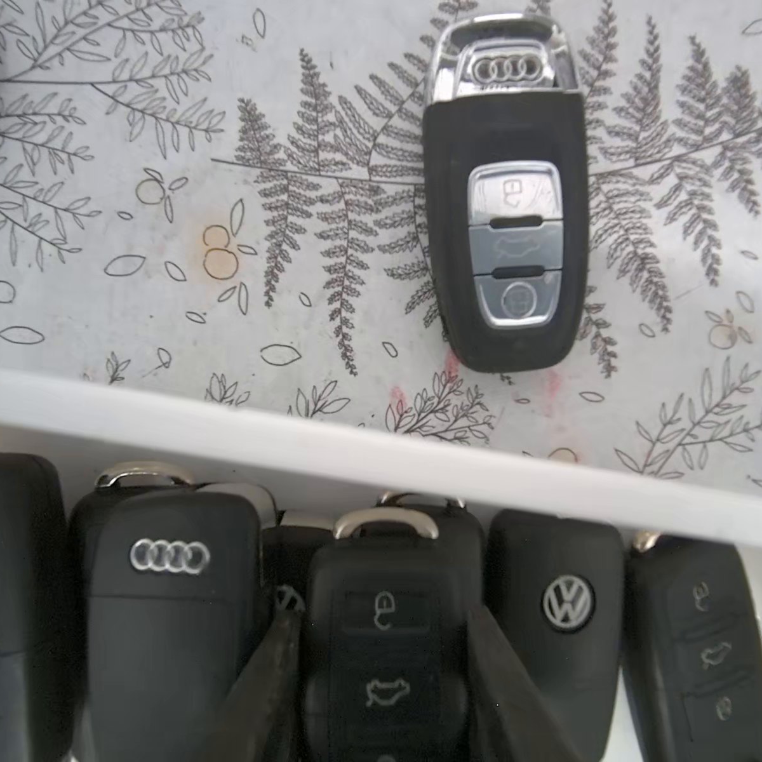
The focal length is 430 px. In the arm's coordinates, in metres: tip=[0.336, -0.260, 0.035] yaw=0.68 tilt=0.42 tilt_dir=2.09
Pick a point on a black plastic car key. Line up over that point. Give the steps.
Black plastic car key: at (385, 633)
Spot straight below the gripper: (376, 626)
Gap right in the picture ≈ 0.001 m
Gap up in the picture ≈ 0.008 m
Picture right, in the arm's axes = (cos(yaw), sin(yaw)) = (cos(0.68), sin(0.68)) = (0.778, 0.629)
Picture up, in the arm's axes = (-sin(yaw), cos(yaw)) = (-0.629, 0.778)
Move = gap right × picture right + gap up × picture up = 0.001 × (0.778, 0.629) + 0.008 × (-0.629, 0.778) = (-0.004, 0.007) m
Target = tip + move = (0.336, -0.260) + (-0.004, 0.007) = (0.332, -0.253) m
Distance to move = √((-0.004)² + 0.007²) = 0.008 m
Already lined up (within 0.02 m)? 0.008 < 0.02, so yes
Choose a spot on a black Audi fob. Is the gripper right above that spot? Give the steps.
Black Audi fob: at (512, 225)
Spot straight below the gripper: (376, 626)
Gap right in the picture ≈ 0.034 m
Gap up in the picture ≈ 0.085 m
Picture right, in the arm's axes = (cos(yaw), sin(yaw)) = (cos(0.68), sin(0.68)) = (0.778, 0.629)
Picture up, in the arm's axes = (-sin(yaw), cos(yaw)) = (-0.629, 0.778)
Move = gap right × picture right + gap up × picture up = 0.034 × (0.778, 0.629) + 0.085 × (-0.629, 0.778) = (-0.027, 0.088) m
Target = tip + move = (0.336, -0.260) + (-0.027, 0.088) = (0.309, -0.172) m
Distance to move = √((-0.027)² + 0.088²) = 0.092 m
Lined up (within 0.02 m)? 0.092 ≥ 0.02, so no
